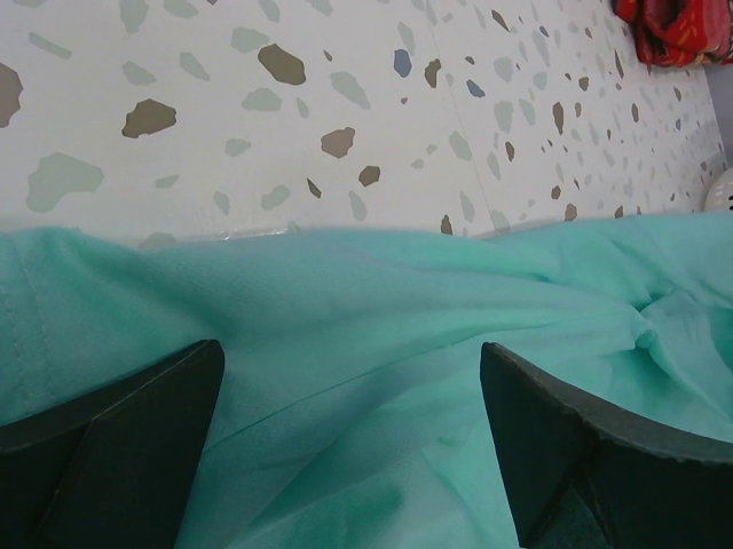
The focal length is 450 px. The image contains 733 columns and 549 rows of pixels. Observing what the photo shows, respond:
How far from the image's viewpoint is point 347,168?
7.79 inches

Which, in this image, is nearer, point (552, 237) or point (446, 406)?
point (446, 406)

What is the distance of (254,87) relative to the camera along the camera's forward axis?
0.175 meters

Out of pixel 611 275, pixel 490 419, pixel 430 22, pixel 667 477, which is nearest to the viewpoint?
pixel 667 477

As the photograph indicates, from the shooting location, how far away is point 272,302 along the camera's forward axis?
0.505 feet

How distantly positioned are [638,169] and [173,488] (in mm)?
427

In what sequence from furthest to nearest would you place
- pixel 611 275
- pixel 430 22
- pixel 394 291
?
pixel 611 275, pixel 430 22, pixel 394 291

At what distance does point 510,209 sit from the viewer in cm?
26.8

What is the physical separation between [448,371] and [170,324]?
0.392 feet

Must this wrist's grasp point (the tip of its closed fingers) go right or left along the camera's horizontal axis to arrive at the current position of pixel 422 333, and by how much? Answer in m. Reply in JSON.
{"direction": "right", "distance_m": 0.029}

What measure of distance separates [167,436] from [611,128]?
39.5 centimetres

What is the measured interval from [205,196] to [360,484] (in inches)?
4.72

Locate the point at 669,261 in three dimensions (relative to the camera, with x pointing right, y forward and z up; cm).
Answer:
(22.8, 34.1, 1.3)

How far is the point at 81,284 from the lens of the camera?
127mm

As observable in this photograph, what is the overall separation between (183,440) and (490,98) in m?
0.247

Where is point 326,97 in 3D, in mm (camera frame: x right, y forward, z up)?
(-21, 196, 80)

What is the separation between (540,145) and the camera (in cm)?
29.7

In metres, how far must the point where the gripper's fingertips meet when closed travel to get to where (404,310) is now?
0.048

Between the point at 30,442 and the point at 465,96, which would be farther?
the point at 465,96

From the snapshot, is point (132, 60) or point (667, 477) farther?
point (132, 60)

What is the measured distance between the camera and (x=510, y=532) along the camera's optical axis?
22.3cm

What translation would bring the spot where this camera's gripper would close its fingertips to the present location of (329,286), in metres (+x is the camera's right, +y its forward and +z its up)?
(-0.009, 0.019, 0.021)

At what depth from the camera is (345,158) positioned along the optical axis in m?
0.198

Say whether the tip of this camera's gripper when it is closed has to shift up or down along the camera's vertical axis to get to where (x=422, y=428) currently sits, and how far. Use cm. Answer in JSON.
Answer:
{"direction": "down", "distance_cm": 3.9}

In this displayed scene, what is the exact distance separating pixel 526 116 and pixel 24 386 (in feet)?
0.961

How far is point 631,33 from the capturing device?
422 millimetres

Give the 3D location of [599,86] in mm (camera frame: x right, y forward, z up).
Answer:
(186, 364, 158)
